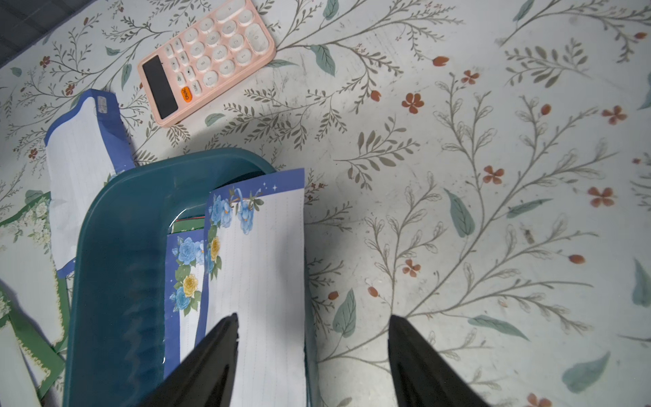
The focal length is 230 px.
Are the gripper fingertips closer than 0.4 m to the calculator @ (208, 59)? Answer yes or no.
Yes
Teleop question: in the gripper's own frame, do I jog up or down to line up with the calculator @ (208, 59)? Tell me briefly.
The gripper should go up.
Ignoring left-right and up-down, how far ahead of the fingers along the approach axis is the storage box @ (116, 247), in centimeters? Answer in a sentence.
Counting only the direction the gripper points, the storage box @ (116, 247) is ahead of the jaw tips by 8.4 cm.
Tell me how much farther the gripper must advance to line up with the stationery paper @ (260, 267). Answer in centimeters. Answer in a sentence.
Ignoring sideways offset, the stationery paper @ (260, 267) is ahead of the fingertips along the gripper's pointing direction by 4.7 cm.
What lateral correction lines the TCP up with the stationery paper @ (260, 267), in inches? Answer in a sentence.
In the left-right direction, the stationery paper @ (260, 267) is displaced from the claw by 1.4 in left.
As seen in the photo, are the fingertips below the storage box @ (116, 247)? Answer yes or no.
Yes.
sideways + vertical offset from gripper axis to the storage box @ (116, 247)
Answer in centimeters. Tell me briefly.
Go 16.1 cm left and 2.6 cm down.
